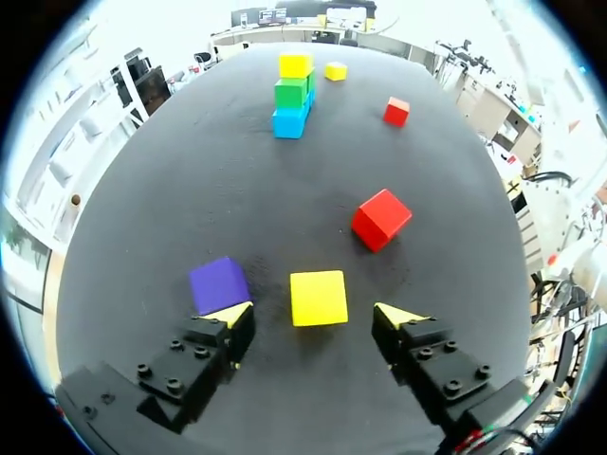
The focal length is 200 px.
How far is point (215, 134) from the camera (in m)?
0.215
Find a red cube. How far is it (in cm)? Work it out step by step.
Position in the image: (382, 215)
Opposite edges: (364, 203), (395, 234)
Apparent size = sqrt((395 - 364)**2 + (234 - 203)**2) = 44 px
True size ~ 3.1 cm
Depth = focal length * true size / apparent size = 200 * 3.1 / 44 = 14.1 cm
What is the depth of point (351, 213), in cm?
16.7
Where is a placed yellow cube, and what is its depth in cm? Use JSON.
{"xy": [336, 71], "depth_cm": 28.1}
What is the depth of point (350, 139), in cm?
21.3
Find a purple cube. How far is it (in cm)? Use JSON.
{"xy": [218, 282], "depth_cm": 11.0}
